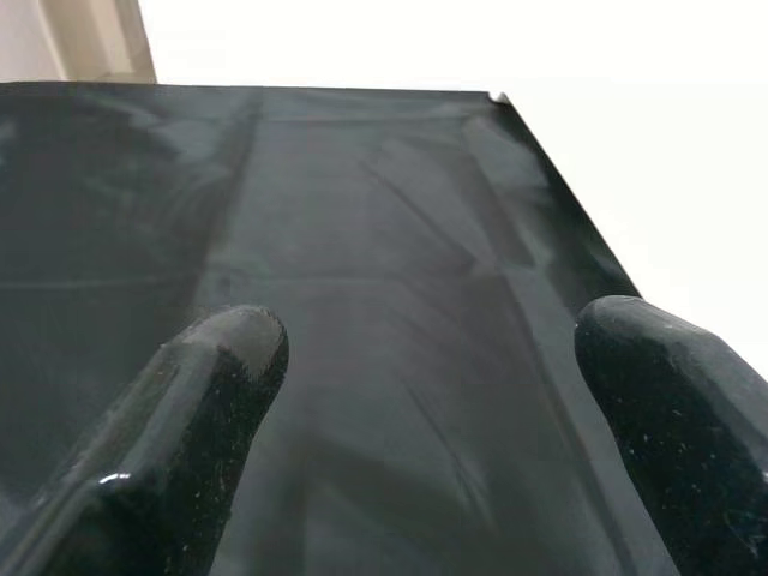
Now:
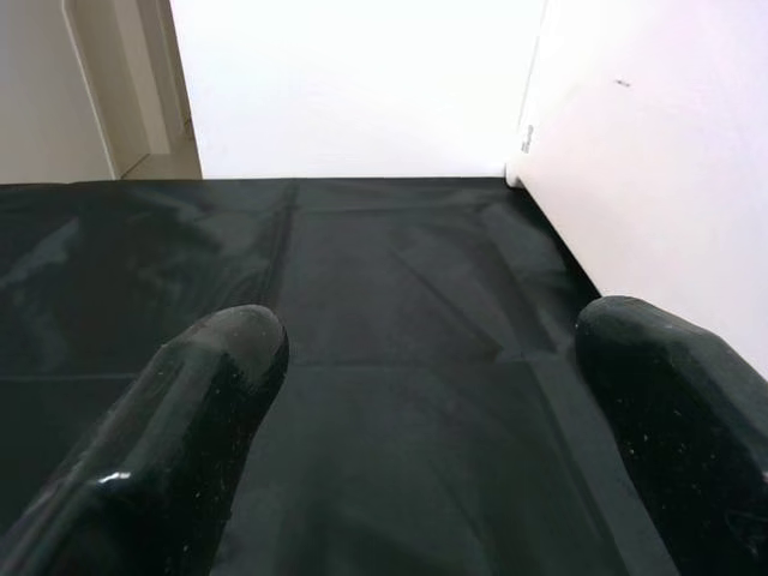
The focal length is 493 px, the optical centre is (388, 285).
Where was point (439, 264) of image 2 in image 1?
[415, 177]
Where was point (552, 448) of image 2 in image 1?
[527, 359]
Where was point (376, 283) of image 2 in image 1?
[347, 195]
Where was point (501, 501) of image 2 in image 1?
[472, 410]
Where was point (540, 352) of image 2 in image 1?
[518, 266]
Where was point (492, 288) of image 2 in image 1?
[470, 202]
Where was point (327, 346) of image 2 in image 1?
[292, 257]
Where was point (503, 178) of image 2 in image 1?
[487, 92]
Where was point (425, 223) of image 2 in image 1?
[401, 136]
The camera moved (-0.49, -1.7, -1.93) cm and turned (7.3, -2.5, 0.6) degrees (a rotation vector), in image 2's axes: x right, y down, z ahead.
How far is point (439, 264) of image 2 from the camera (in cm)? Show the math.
Match in image 1: (415, 177)
Lens distortion: small
Without the rotation = (415, 177) rotated by (-7.3, 2.5, -0.6) degrees = (435, 241)
Shift in y = 241 - 264 = -23 px
Pixels from centre = 241 - 285 = -44 px
Depth = (focal length * move down - pixels from centre * move ahead) / shift = (493 * (-1.7) - (-44) * (-1.93)) / (-23) = (-838.1 - 84.92) / (-23) = -923.02 / (-23) = 40.1 cm
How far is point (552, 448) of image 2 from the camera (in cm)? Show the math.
Match in image 1: (527, 359)
Lens distortion: small
Without the rotation = (527, 359) rotated by (-7.3, 2.5, -0.6) degrees = (556, 425)
Shift in y = 425 - 448 = -23 px
Pixels from centre = 425 - 285 = 140 px
Depth = (focal length * move down - pixels from centre * move ahead) / shift = (493 * (-1.7) - 140 * (-1.93)) / (-23) = (-838.1 - (-270.2)) / (-23) = -567.9 / (-23) = 24.7 cm
